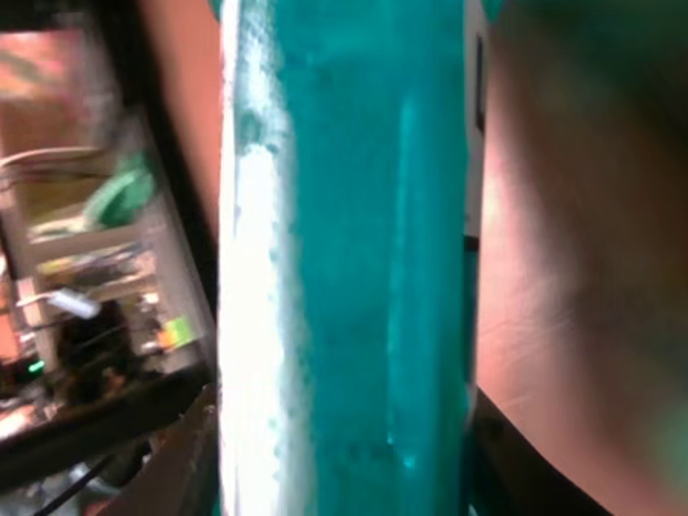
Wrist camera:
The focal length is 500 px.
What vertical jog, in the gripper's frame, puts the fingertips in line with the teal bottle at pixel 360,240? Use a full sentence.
In the eye-in-hand camera, the up/down gap between the gripper's aim and the teal bottle at pixel 360,240 is 0.046 metres up.
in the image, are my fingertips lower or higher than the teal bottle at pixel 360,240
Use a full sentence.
In the image, the fingertips appear lower than the teal bottle at pixel 360,240.
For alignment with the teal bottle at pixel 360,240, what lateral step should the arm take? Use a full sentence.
The left-right offset of the teal bottle at pixel 360,240 with respect to the end effector is 0.005 metres right.
